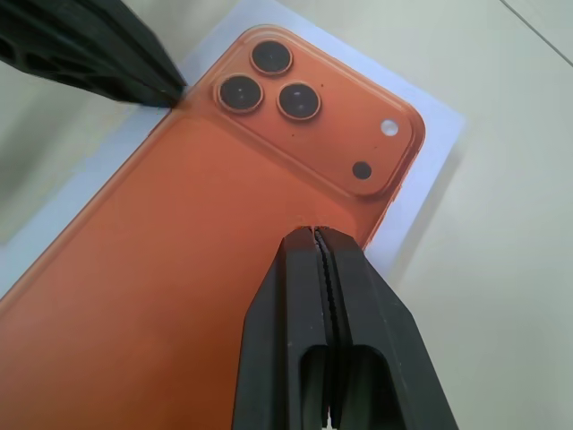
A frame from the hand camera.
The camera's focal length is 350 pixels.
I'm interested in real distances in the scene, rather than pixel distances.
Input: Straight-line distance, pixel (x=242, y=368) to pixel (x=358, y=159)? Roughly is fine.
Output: They're about 82 mm apart.
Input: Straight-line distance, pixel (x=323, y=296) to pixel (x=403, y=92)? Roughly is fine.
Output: They're about 104 mm apart.
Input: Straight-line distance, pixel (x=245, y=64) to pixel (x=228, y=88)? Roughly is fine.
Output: They're about 12 mm apart.
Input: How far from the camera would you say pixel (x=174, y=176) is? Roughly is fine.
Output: About 109 mm from the camera.
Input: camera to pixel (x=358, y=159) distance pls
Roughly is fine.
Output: 119 mm from the camera.
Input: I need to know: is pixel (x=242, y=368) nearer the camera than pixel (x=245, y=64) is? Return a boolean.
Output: true
